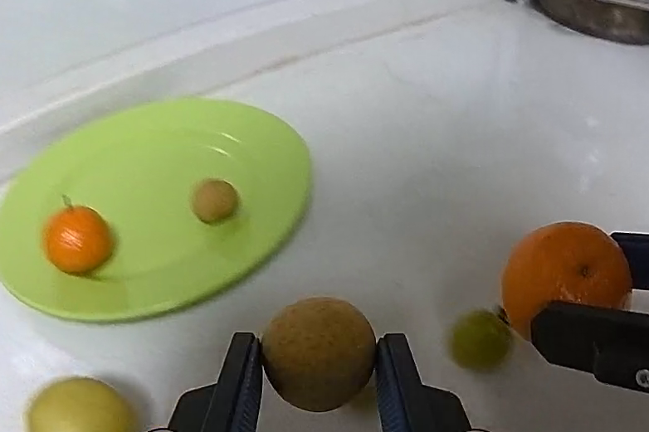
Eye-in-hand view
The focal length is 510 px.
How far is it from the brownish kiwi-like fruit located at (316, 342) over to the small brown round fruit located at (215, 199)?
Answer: The 3D distance between the brownish kiwi-like fruit located at (316, 342) and the small brown round fruit located at (215, 199) comes to 19.8 cm.
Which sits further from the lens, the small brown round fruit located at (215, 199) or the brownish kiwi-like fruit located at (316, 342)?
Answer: Of the two, the brownish kiwi-like fruit located at (316, 342) and the small brown round fruit located at (215, 199), the farther is the small brown round fruit.
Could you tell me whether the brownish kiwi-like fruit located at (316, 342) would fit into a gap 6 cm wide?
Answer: Yep
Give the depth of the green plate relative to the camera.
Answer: Along the camera's viewing axis, the green plate is 35.9 cm out.
